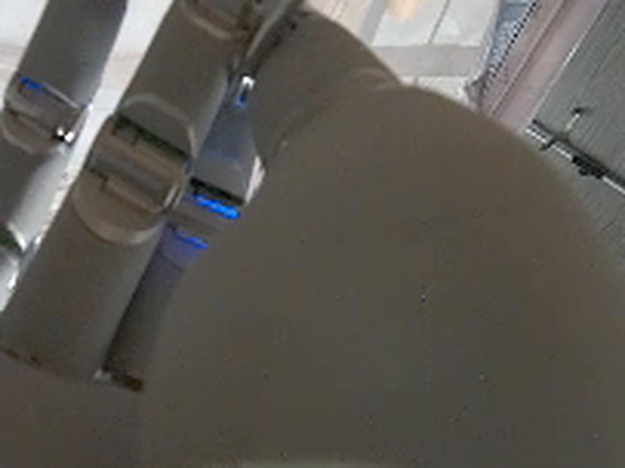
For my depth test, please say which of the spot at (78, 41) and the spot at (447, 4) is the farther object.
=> The spot at (447, 4)
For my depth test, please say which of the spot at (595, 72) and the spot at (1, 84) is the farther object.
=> The spot at (595, 72)
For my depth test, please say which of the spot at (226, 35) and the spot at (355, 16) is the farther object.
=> The spot at (355, 16)
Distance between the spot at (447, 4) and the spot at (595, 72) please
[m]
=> 1.450 m
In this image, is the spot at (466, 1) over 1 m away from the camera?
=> No
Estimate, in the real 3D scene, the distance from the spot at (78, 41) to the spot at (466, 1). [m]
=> 0.617 m
